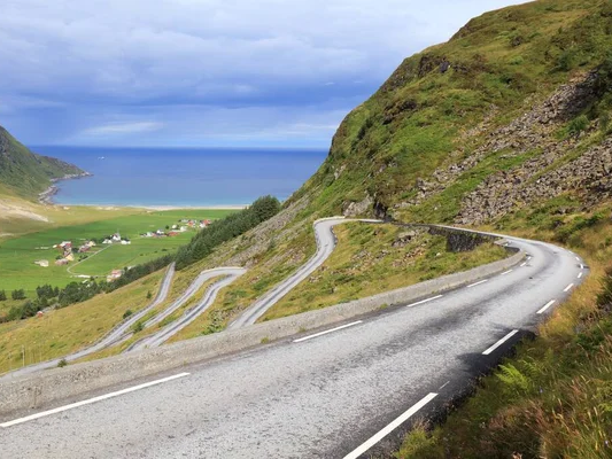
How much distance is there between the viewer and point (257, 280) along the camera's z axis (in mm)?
54474

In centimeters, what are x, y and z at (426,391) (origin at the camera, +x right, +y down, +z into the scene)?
(262, 354, 946)

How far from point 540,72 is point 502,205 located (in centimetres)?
3952

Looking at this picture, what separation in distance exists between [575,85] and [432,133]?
64.3 feet

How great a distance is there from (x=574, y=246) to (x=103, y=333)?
225 feet

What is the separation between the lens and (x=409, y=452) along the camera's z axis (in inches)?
270

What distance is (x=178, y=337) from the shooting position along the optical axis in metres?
37.1

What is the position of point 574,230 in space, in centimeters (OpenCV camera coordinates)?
(2146, 6, 3516)

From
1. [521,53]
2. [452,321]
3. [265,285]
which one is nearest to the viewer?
[452,321]

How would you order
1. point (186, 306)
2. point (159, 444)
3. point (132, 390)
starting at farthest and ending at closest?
1. point (186, 306)
2. point (132, 390)
3. point (159, 444)

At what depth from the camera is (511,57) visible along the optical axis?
256 ft

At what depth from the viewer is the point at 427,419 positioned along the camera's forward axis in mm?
8128

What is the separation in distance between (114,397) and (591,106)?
2376 inches

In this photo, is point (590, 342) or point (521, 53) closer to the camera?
point (590, 342)

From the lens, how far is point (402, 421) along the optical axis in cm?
809

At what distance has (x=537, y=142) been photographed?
173 feet

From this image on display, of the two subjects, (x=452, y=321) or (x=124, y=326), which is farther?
(x=124, y=326)

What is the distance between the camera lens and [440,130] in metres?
68.6

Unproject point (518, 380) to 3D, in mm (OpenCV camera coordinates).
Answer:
(3583, 2556, 7396)

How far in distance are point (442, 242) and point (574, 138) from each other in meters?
23.9

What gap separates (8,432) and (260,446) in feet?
13.9

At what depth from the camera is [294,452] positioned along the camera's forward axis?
22.7 feet

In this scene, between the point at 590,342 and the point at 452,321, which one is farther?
the point at 452,321
